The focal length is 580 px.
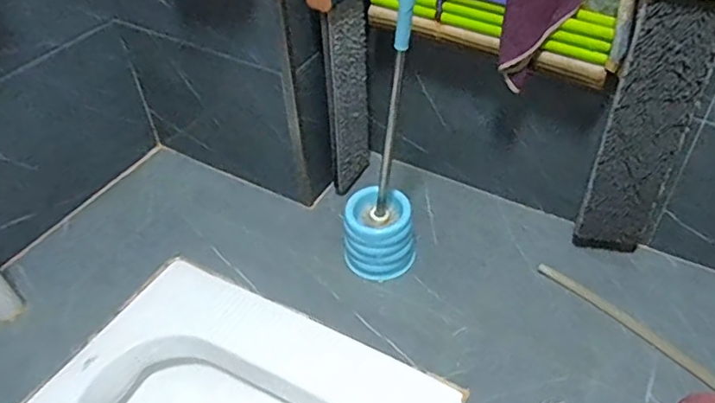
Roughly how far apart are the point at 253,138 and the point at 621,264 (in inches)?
27.46

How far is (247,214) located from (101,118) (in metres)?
0.315

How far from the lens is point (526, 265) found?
3.186 feet

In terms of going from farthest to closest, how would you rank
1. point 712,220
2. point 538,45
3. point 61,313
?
point 61,313, point 712,220, point 538,45

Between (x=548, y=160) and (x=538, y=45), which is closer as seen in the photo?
(x=538, y=45)

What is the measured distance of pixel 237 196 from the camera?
1.142 m

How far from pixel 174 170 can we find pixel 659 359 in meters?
0.938

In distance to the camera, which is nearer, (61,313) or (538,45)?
(538,45)

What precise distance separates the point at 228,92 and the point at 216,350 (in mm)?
430

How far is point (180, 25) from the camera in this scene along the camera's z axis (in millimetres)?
991

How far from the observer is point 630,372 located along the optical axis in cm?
83.5

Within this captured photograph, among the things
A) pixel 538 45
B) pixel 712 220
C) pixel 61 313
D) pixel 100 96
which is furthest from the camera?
pixel 100 96

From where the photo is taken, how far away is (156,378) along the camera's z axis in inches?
40.25

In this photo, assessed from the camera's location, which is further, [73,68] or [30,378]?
[73,68]

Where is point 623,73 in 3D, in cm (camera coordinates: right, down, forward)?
(36.3, -17.4, 74.4)

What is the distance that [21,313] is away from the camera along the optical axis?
3.225 ft

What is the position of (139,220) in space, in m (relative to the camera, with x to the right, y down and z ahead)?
(-0.390, 0.033, 1.101)

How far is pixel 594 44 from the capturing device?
756 mm

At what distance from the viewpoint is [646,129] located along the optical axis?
79.5cm

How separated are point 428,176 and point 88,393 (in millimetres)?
668

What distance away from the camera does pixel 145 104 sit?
116.9 cm

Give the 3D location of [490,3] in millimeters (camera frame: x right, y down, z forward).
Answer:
(189, -282, 795)

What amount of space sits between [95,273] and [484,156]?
709 mm
